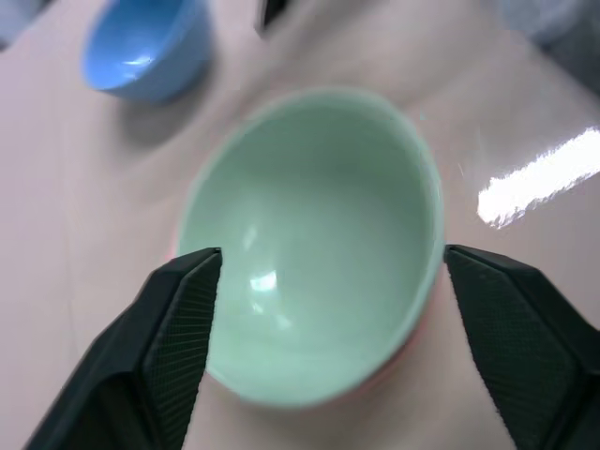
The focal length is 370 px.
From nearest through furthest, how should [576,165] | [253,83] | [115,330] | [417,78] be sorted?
[115,330] < [576,165] < [417,78] < [253,83]

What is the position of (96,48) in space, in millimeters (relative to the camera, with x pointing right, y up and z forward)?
(-197, 173, 353)

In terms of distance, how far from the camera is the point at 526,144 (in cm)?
19.9

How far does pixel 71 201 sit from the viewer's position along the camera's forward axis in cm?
37.1

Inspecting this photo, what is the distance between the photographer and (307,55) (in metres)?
0.284

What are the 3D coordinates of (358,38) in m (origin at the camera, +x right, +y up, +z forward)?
(0.043, 0.137, 0.268)

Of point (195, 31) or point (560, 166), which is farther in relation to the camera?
point (195, 31)

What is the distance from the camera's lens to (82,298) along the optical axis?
318 millimetres

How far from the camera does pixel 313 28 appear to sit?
0.289 metres

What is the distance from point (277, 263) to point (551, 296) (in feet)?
0.501

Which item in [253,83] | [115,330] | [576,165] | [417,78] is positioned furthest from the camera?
[253,83]

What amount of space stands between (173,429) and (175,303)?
0.074 ft

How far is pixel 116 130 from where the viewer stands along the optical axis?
37.2 cm

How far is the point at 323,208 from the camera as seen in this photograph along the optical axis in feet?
0.668

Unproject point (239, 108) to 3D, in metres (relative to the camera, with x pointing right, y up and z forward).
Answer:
(-0.049, 0.097, 0.301)

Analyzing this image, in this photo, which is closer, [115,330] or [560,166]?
[115,330]

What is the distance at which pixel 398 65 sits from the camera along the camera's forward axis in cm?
24.6

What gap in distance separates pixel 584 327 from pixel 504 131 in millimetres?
173

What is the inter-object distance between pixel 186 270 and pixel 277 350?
116mm

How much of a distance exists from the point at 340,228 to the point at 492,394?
4.95 inches

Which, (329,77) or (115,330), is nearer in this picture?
(115,330)

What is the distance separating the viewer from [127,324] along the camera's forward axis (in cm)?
6.3

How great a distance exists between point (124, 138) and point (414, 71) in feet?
0.912
